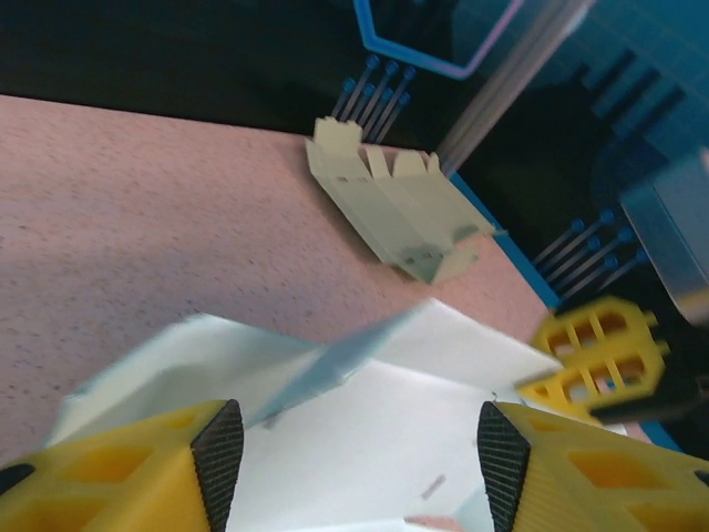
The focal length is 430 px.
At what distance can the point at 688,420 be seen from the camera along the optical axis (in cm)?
56.7

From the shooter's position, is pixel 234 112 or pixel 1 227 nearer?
pixel 1 227

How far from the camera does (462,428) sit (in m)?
0.218

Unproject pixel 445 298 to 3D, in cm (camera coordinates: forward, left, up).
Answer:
(53.0, -11.2, -4.1)

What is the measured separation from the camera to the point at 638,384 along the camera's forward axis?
0.529 feet

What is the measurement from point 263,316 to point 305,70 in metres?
0.328

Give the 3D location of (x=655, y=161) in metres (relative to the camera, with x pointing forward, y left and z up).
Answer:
(0.579, -0.408, 0.141)

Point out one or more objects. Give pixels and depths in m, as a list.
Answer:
- green box [393,200]: 0.614 m
- white paper box [366,432]: 0.184 m

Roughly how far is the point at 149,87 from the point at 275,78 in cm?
14.6

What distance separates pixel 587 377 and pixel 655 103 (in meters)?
0.569

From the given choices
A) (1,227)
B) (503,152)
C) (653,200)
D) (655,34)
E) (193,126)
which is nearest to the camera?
(653,200)

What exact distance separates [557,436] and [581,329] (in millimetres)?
128

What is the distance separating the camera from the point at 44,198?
349 millimetres

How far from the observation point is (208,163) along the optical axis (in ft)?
1.560

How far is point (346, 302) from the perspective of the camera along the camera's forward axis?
1.450 feet

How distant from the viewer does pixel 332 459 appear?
0.611 ft

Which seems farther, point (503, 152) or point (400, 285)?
point (503, 152)

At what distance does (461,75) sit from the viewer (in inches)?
26.72
